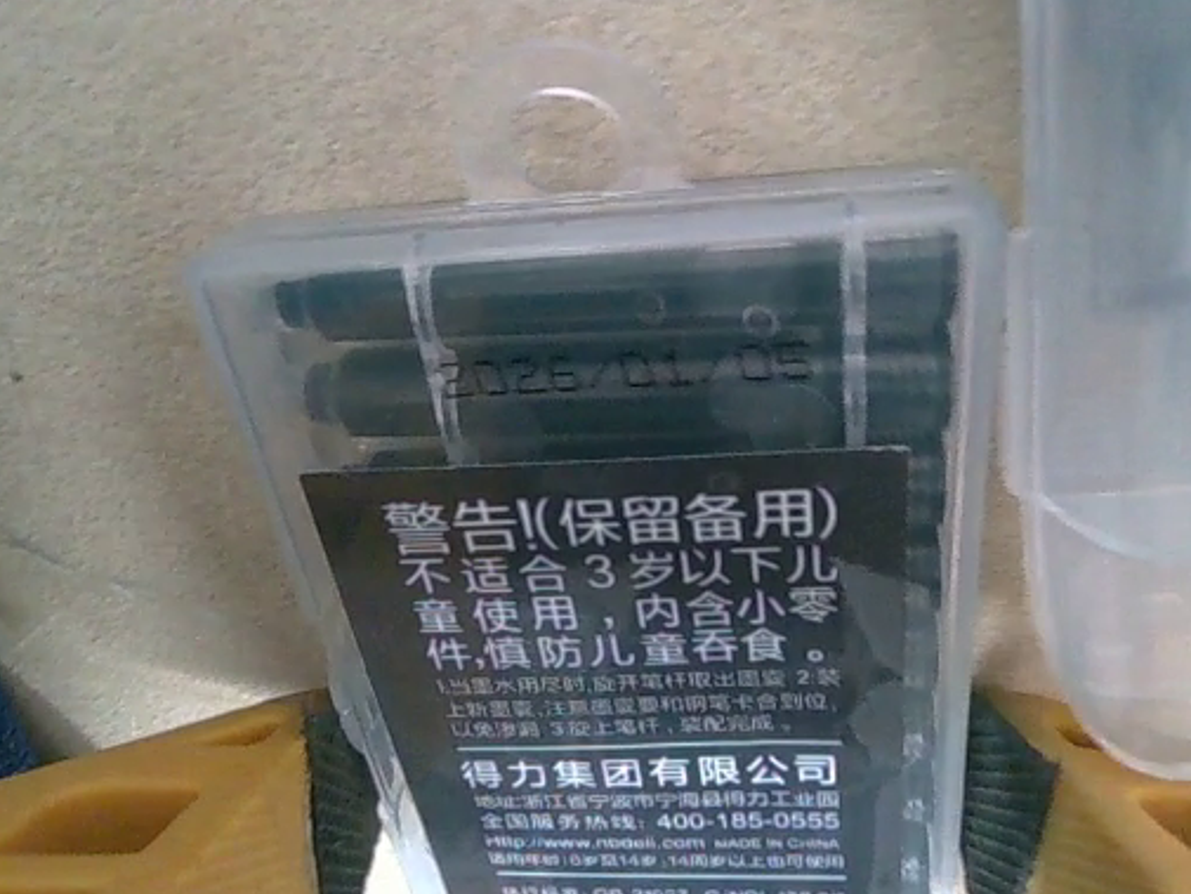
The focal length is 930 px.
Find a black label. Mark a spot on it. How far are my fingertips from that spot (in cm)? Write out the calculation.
Where the fingertips would meet: at (681, 751), depth ≈ 9.4 cm
Black label: at (633, 664), depth ≈ 7.3 cm
Ahead = object depth - fingertip depth = 7.3 - 9.4 = -2.1 cm
Right of the fingertips ≈ -0.4 cm
Down from the fingertips ≈ -1.5 cm
Total distance = √(ahead² + right² + down²) = √((-2.1)² + (-0.4)² + (-1.5)²) = 2.6 cm
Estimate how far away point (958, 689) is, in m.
0.074
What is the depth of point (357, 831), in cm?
8.6
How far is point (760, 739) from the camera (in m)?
0.076
